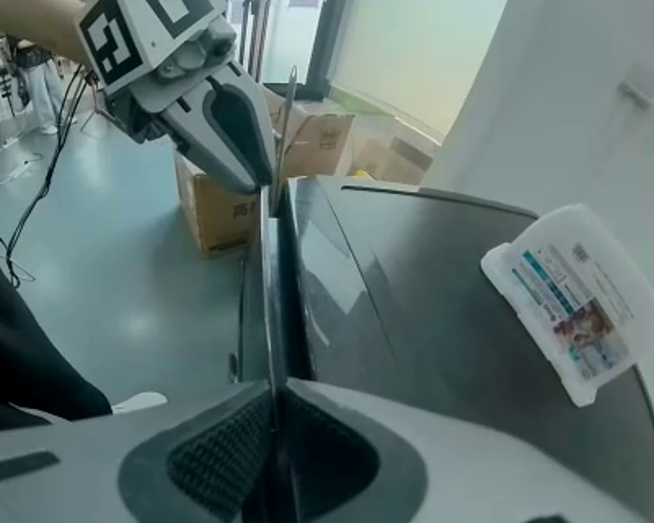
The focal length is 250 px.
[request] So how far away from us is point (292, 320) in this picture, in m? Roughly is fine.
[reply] 0.14 metres.
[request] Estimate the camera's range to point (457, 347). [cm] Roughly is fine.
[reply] 15 centimetres.
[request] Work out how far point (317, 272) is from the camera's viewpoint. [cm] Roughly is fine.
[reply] 16 centimetres.
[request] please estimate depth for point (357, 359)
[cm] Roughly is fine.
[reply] 13 centimetres.
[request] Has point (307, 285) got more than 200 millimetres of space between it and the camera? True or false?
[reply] False.
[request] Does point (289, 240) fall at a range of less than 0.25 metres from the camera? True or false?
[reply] True.
